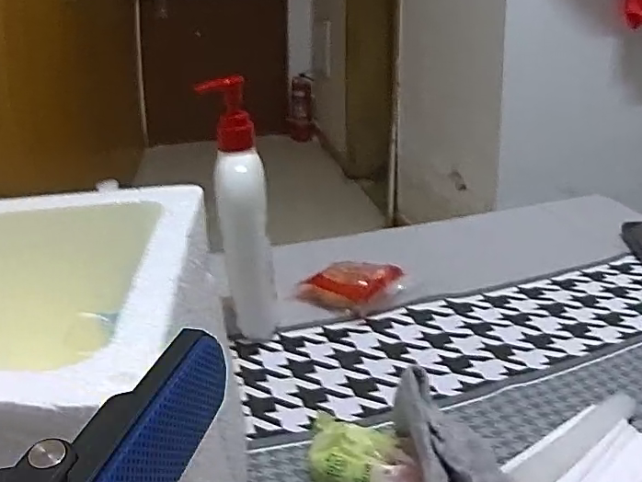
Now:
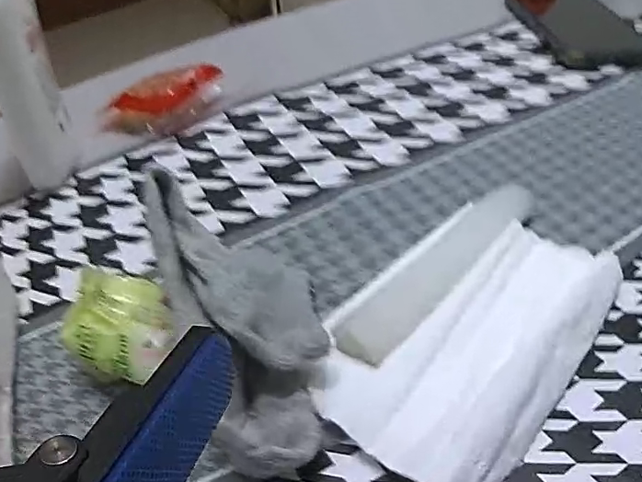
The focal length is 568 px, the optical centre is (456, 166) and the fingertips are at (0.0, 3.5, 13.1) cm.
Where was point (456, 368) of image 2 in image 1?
out of view
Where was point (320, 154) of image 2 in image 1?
[484, 354]
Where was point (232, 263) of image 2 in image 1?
[456, 430]
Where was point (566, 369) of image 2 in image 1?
out of view
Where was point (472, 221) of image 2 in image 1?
[594, 417]
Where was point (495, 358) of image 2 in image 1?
out of view
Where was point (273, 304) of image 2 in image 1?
[475, 458]
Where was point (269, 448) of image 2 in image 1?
out of view
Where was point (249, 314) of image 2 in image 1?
[469, 461]
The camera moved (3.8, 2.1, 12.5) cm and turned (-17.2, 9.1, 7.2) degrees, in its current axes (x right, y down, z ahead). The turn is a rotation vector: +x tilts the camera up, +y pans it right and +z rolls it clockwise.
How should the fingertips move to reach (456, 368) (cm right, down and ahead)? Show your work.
Same point in image 1: out of view, so can't triangulate
Depth by eye ≈ 18.4 cm
Right of the camera ≈ 0.0 cm
Down from the camera ≈ 6.8 cm
From the fingertips = (right, down, depth) - fingertips = (0.0, 6.8, 18.4) - (0.0, 3.5, 13.1) = (0.0, 3.3, 5.3) cm
Would the fingertips close on that exact spot? no
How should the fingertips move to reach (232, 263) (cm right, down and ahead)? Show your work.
Same point in image 1: (456, 430)
Lens distortion: too large to triangulate
Depth by eye ≈ 16.7 cm
Right of the camera ≈ -7.1 cm
Down from the camera ≈ 3.0 cm
From the fingertips = (right, down, depth) - fingertips = (-7.1, 3.0, 16.7) - (0.0, 3.5, 13.1) = (-7.1, -0.5, 3.6) cm
Would the fingertips close on that exact spot? no
